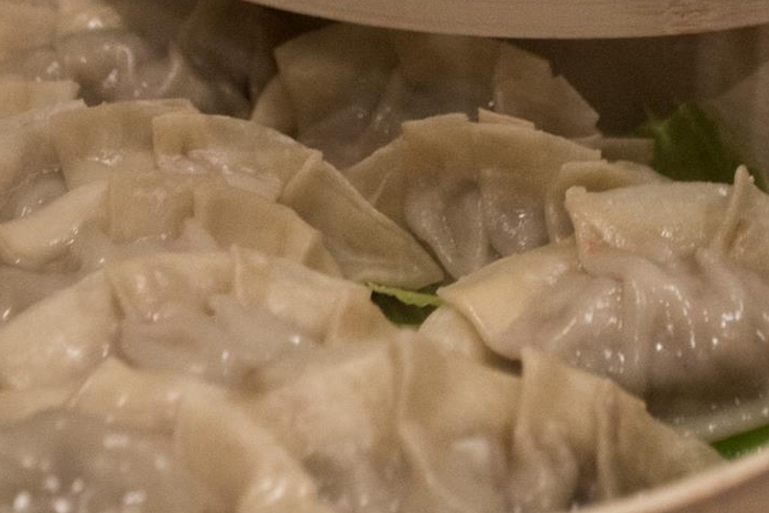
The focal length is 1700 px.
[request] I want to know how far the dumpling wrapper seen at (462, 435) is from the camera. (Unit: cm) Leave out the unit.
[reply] 29.2
